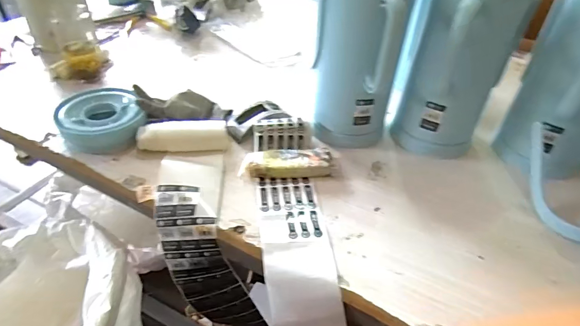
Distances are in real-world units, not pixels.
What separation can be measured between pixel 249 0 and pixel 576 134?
37.44 inches

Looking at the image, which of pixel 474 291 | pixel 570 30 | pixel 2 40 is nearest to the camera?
pixel 474 291

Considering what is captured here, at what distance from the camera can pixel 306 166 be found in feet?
2.158

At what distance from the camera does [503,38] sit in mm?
595

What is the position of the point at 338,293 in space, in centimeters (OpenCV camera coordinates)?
(6.5, 17.6, 51.6)

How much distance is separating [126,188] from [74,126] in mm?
162

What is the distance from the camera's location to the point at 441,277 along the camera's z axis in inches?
20.79

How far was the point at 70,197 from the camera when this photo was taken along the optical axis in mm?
960

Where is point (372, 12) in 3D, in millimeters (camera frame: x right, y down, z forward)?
(123, -224, 574)

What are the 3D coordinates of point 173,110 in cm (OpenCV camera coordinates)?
(-22.1, -10.0, 73.2)

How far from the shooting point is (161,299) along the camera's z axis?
100.9 cm

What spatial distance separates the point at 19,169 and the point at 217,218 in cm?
129.1

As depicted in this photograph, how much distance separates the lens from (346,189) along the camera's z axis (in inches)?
25.55

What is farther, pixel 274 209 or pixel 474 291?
pixel 274 209

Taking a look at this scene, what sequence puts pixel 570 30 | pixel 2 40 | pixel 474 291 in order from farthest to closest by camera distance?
pixel 2 40 → pixel 570 30 → pixel 474 291

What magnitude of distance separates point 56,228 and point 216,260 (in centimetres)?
29.8

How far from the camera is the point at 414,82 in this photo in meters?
0.671

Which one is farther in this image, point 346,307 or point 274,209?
point 274,209

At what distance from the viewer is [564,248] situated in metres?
0.580

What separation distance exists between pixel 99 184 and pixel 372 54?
0.502 m

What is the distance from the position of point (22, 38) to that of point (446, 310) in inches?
43.96

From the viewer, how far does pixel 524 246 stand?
577mm
